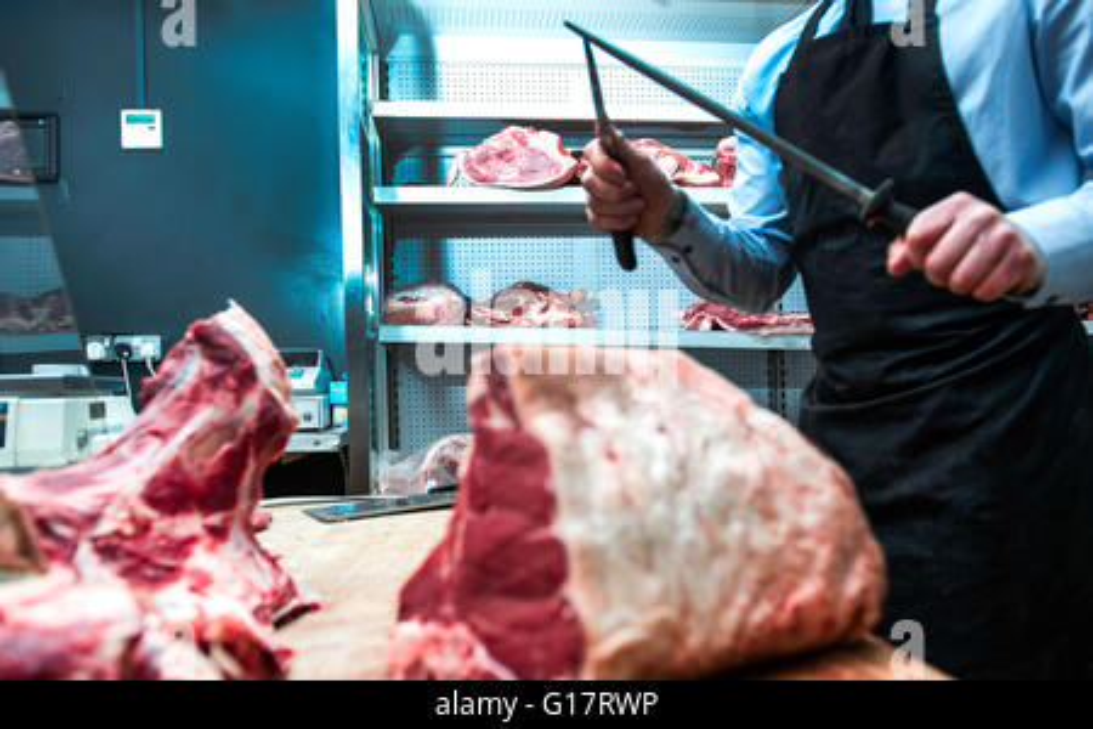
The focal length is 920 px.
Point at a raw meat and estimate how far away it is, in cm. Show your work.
Pixel: (632, 528)
Edge pixels: (448, 533), (865, 523)
Span in the image = sqrt((865 - 448)^2 + (533 - 523)^2) = 417 px
Real span ≈ 29.3 cm
Depth = focal length * real span / span in the image = 920 * 29.3 / 417 = 64.6 cm
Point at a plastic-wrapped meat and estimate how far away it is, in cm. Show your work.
Pixel: (518, 161)
Edge pixels: (457, 161), (576, 161)
Span in the image = 576 - 457 = 119 px
Real span ≈ 25.9 cm
Depth = focal length * real span / span in the image = 920 * 25.9 / 119 = 200.2 cm
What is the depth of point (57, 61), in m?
2.817
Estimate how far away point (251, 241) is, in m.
2.827
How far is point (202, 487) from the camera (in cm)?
79.4
